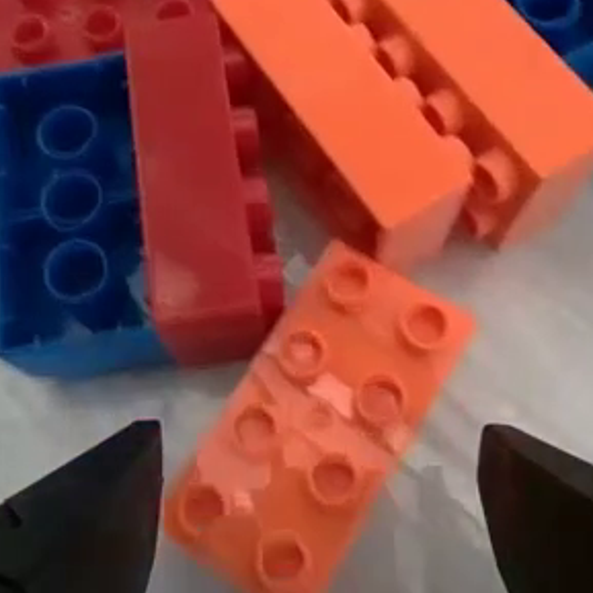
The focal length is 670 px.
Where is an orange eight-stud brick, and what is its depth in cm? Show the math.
Pixel: (323, 425)
Endpoints: (224, 578), (400, 274)
Size in the image = √((400 - 224)² + (578 - 274)²) = 351 px
Actual size ≈ 6.3 cm
Distance = focal length × actual size / size in the image = 670 × 6.3 / 351 = 12.0 cm
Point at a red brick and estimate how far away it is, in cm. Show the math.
Pixel: (191, 179)
Endpoints: (136, 172), (259, 160)
Size in the image = √((259 - 136)² + (172 - 160)²) = 124 px
Actual size ≈ 2.4 cm
Distance = focal length × actual size / size in the image = 670 × 2.4 / 124 = 13.0 cm
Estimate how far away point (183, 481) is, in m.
0.12
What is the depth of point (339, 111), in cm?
12.6
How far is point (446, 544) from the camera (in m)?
0.13
